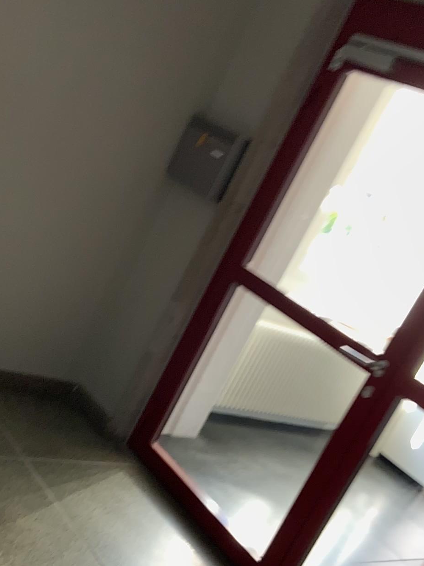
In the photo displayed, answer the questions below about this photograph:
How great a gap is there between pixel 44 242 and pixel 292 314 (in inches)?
50.0

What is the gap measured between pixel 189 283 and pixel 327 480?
3.86 ft

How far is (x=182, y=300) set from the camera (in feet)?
11.7

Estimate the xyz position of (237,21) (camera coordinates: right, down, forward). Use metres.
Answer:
(0.12, -1.25, 3.64)

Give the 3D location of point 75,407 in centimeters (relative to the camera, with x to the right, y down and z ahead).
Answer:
(-72, 65, 382)

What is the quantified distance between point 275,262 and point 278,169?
84 cm

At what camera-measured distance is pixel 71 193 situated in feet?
11.4

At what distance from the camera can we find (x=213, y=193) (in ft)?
11.7

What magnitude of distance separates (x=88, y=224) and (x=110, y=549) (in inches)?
62.2

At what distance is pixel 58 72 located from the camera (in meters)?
3.18

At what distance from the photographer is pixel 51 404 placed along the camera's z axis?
3713 mm

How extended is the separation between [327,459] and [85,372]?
1572 mm

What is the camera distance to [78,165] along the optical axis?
11.3 feet

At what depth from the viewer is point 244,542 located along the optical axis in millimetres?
3758

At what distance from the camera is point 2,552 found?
2394mm

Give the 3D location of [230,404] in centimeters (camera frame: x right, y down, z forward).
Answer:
(12, 76, 461)

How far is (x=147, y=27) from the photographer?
11.0ft
